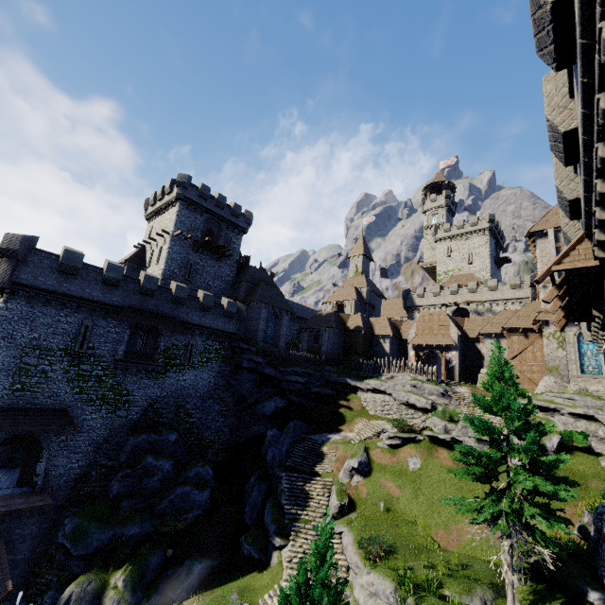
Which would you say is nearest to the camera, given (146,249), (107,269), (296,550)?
(296,550)

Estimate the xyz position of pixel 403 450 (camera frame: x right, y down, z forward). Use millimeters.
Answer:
(8242, 12112, 24766)

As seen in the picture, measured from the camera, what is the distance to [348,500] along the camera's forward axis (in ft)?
73.8

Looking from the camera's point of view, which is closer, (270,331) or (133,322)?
(133,322)

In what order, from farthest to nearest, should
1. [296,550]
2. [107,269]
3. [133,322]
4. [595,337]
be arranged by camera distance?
[133,322] → [107,269] → [296,550] → [595,337]

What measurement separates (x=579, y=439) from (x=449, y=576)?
14.9 metres

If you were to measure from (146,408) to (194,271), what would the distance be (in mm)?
17228

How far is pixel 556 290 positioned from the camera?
827 centimetres

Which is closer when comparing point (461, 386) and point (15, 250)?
point (15, 250)

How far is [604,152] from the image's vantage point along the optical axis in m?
4.46

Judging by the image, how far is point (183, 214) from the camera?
37.8m

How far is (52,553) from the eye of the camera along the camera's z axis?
2125cm

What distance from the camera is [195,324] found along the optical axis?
31250 millimetres

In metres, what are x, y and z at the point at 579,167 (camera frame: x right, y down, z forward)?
(6.92, -3.36, 7.54)

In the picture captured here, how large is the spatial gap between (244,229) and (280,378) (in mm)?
22108

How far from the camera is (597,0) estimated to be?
10.0ft

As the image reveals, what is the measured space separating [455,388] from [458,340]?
704 centimetres

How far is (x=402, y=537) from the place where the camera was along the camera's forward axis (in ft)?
59.3

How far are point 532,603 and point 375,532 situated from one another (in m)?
7.89

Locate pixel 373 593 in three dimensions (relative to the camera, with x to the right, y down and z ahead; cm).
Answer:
(322, 1310, 1363)

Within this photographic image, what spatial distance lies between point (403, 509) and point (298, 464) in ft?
31.3

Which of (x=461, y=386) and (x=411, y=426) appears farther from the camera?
(x=461, y=386)

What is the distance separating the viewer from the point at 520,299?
155ft
